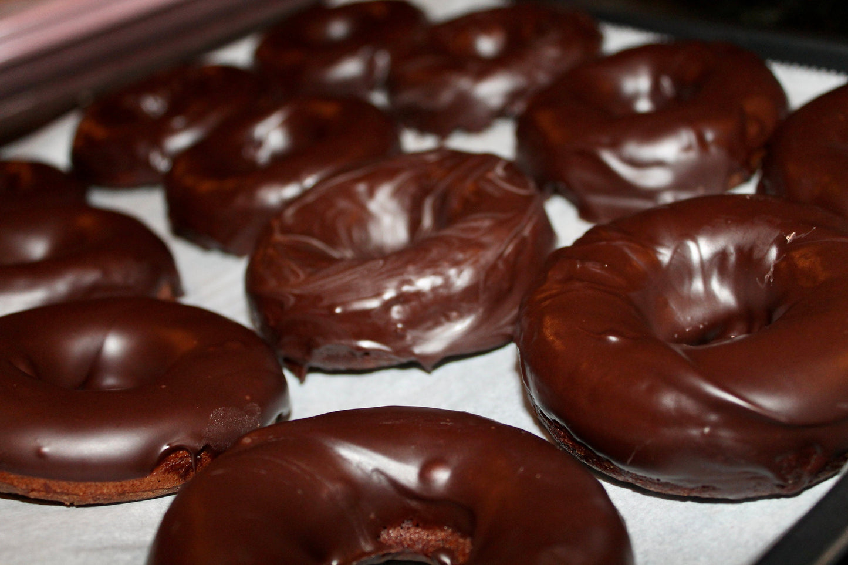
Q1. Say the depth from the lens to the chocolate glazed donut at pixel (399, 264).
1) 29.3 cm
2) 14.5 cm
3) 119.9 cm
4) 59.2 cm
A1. 1

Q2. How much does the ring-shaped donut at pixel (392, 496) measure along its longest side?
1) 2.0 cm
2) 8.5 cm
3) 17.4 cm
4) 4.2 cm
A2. 2

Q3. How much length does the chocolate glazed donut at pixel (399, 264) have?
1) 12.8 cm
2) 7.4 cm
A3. 2

